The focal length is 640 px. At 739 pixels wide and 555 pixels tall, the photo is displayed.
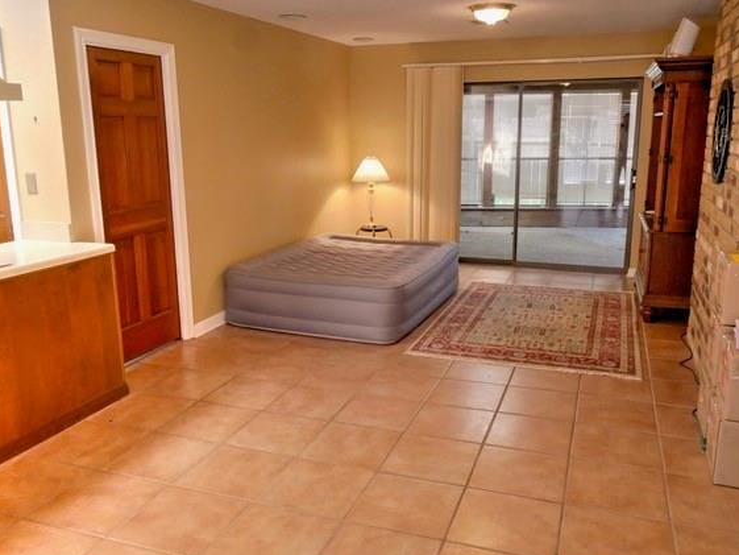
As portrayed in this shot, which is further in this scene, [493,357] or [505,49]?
[505,49]

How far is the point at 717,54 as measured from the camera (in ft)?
13.4

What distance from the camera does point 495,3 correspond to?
4.54 m

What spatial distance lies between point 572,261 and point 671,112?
256 cm

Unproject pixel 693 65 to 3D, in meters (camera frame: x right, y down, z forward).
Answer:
(2.25, -1.47, 4.38)

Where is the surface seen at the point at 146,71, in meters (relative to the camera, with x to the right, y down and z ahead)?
(-1.42, -1.31, 4.06)

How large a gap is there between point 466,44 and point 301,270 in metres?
3.33

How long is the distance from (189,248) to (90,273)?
45.9 inches

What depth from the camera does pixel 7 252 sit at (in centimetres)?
327

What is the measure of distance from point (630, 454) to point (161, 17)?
12.3 feet

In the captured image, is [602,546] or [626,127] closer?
[602,546]

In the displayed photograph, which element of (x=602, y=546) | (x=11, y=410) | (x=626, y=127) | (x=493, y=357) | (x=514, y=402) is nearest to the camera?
(x=602, y=546)

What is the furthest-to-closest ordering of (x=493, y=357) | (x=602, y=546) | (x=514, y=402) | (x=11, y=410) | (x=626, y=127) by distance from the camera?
(x=626, y=127) → (x=493, y=357) → (x=514, y=402) → (x=11, y=410) → (x=602, y=546)

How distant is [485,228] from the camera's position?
7.27 m

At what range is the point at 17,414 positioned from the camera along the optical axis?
2.98 metres

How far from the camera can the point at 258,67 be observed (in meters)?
5.21

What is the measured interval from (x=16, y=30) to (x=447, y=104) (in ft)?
14.1

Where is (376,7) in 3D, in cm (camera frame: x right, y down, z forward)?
(5, -198, 465)

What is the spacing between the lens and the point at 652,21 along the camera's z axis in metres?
5.39

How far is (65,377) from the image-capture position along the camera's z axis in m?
3.23

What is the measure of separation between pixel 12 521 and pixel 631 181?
19.4 ft

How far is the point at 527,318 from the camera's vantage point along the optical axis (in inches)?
196

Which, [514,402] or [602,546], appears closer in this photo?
[602,546]
